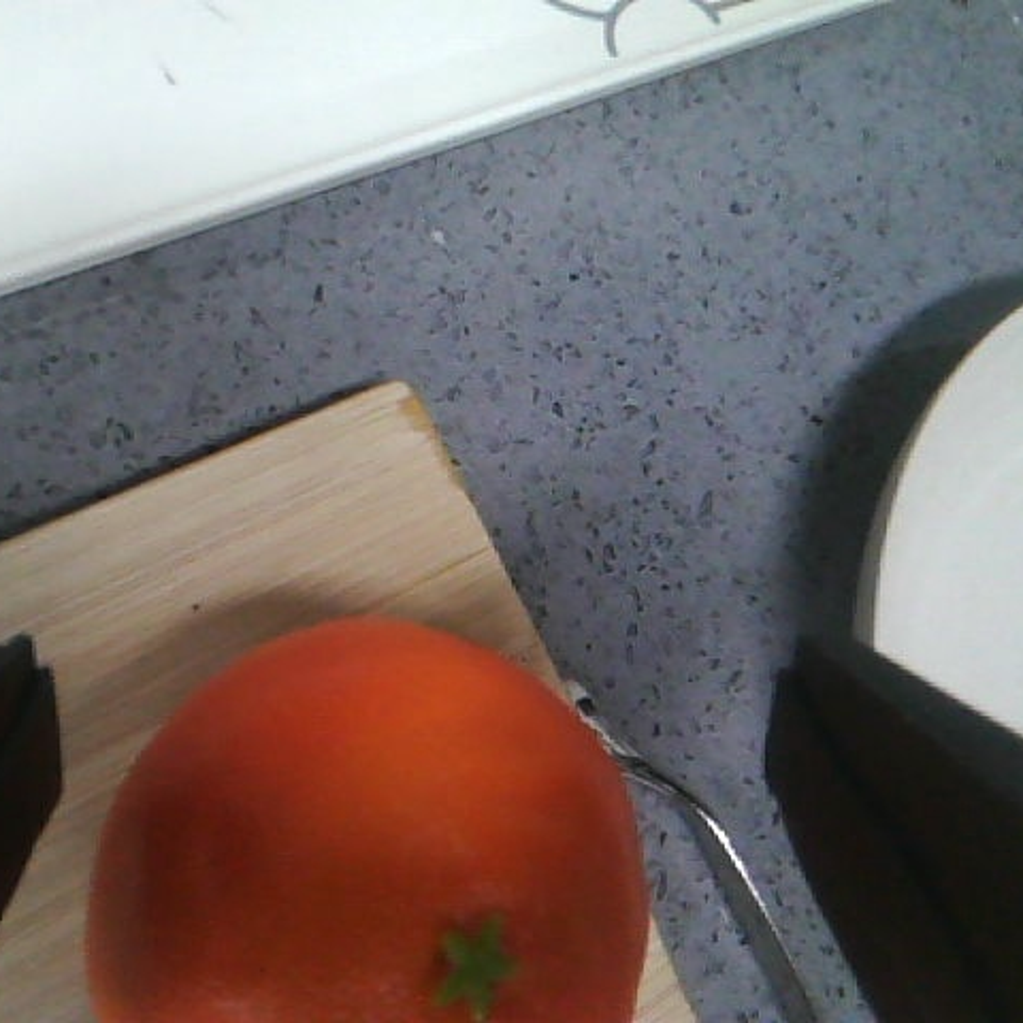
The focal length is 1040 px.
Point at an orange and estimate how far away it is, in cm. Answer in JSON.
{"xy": [374, 830], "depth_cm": 11.6}
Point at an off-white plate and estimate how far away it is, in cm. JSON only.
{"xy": [979, 570], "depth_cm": 22.8}
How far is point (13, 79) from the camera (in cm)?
19.2
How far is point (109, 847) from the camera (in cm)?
12.7
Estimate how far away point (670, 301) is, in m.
0.226
